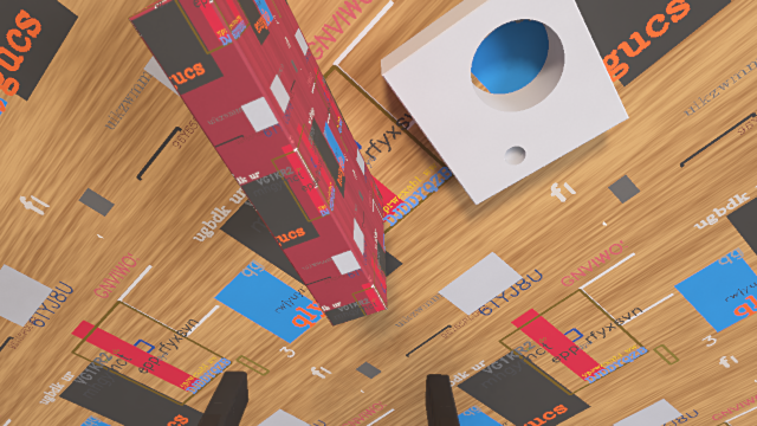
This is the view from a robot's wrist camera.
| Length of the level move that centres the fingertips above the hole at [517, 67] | 8cm |
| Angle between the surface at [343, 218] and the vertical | 1° |
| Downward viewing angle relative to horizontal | 57° |
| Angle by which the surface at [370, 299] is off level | 1° |
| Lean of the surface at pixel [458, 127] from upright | 90° |
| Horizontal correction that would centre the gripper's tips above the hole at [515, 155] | 7cm |
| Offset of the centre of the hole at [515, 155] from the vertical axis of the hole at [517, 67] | 3cm |
